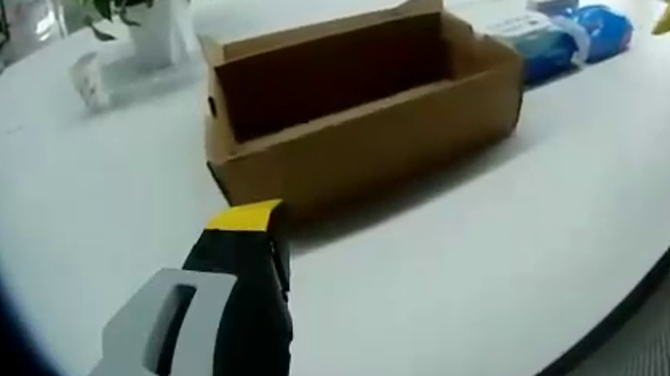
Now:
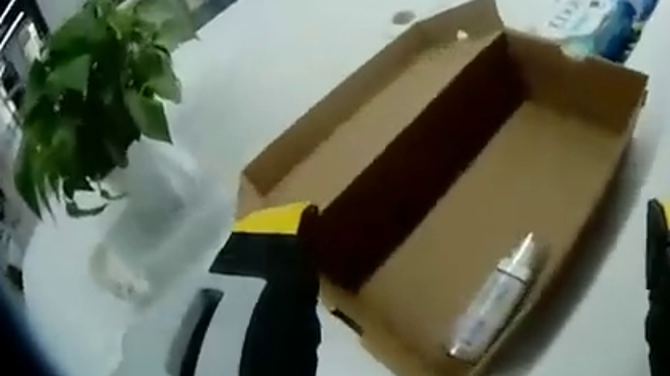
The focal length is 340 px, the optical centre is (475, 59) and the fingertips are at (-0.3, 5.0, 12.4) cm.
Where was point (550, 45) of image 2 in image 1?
[467, 25]
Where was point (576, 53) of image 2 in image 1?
[480, 31]
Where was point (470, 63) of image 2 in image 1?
[401, 20]
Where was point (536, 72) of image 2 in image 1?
[458, 54]
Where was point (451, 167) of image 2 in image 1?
[360, 94]
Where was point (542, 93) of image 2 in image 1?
[459, 74]
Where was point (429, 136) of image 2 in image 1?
[350, 55]
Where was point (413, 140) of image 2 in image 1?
[336, 48]
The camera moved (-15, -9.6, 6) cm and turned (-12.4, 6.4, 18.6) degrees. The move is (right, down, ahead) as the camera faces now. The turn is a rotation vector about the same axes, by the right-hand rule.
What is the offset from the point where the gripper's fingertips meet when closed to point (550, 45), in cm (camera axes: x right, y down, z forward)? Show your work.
In image 1: (467, 25)
Lens distortion: small
Corrected for the turn = (467, 25) rotated by (12.4, -6.4, -18.6) degrees = (405, -41)
Disparity in x = 405 − 550 = -145 px
Pixels from centre = 405 − 475 = -70 px
Depth = (focal length × move right − pixels from centre × move ahead) / disparity = (340 × (-15) − (-70) × 6) / (-145) = (-5100 − (-420)) / (-145) = -4680 / (-145) = 32.3 cm
Right of the camera ≈ 7.3 cm
Down from the camera ≈ -1.3 cm
From the fingertips = (right, down, depth) − fingertips = (7.3, -1.3, 32.3) − (-0.3, 5.0, 12.4) = (7.6, -6.3, 19.9) cm
Between the fingers? no
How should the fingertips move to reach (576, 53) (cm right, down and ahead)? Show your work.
In image 1: (480, 31)
Lens distortion: small
Corrected for the turn = (480, 31) rotated by (12.4, -6.4, -18.6) degrees = (420, -39)
Disparity in x = 420 − 576 = -156 px
Pixels from centre = 420 − 475 = -55 px
Depth = (focal length × move right − pixels from centre × move ahead) / disparity = (340 × (-15) − (-55) × 6) / (-156) = (-5100 − (-330)) / (-156) = -4770 / (-156) = 30.6 cm
Right of the camera ≈ 9.4 cm
Down from the camera ≈ -0.5 cm
From the fingertips = (right, down, depth) − fingertips = (9.4, -0.5, 30.6) − (-0.3, 5.0, 12.4) = (9.7, -5.5, 18.2) cm
Between the fingers? no
